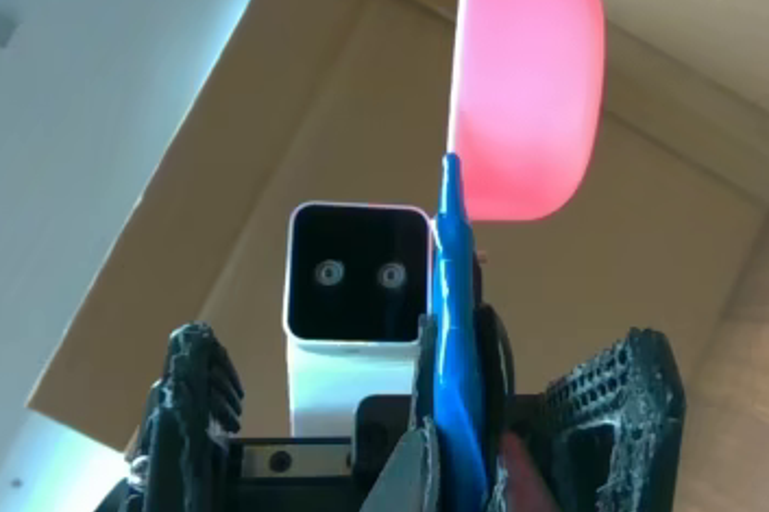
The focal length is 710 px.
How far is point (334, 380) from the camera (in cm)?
21.2
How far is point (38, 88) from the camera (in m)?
2.165
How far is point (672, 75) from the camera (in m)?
0.932
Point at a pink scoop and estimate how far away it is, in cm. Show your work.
Position in the image: (528, 44)
Edge pixels: (453, 71), (603, 83)
Size in the image = √((603 − 453)² + (83 − 71)²) = 150 px
Actual size ≈ 3.2 cm
Depth = focal length × actual size ÷ size in the image = 710 × 3.2 ÷ 150 = 15.1 cm
